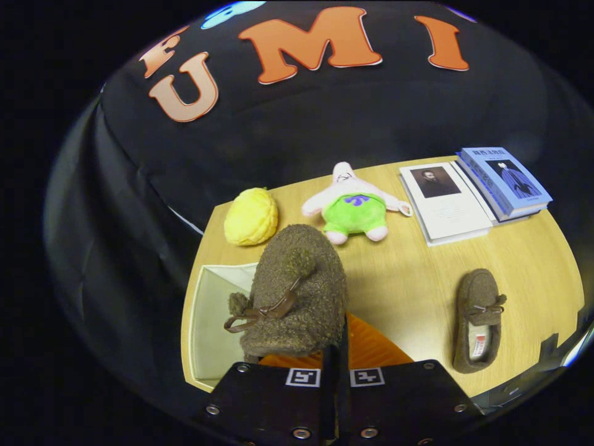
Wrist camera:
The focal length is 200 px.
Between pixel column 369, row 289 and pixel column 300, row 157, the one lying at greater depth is pixel column 300, row 157.
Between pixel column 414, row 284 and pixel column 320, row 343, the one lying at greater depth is pixel column 414, row 284.
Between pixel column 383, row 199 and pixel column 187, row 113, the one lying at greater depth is pixel column 187, row 113.
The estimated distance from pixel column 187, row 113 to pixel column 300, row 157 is 492 mm.
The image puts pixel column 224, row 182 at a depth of 829 mm.
